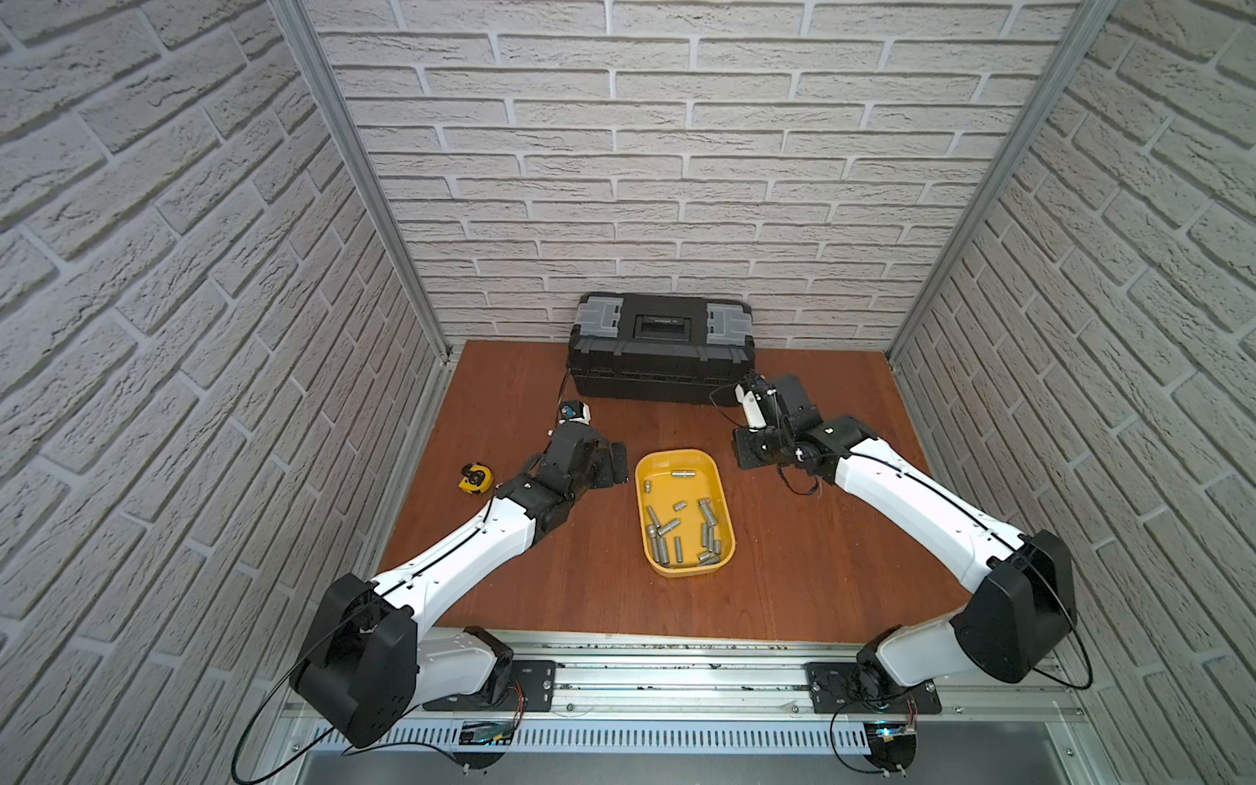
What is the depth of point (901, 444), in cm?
105.9
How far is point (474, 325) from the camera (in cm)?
121.6
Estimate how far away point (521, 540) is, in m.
0.56
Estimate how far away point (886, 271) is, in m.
1.09
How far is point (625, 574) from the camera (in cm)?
87.6
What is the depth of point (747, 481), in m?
1.00
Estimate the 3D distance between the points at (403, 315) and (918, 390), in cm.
124.8
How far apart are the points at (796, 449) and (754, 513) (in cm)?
39.7
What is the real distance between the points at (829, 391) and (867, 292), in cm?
25.2
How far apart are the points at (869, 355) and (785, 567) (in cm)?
64.4
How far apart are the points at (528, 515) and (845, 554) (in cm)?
63.9
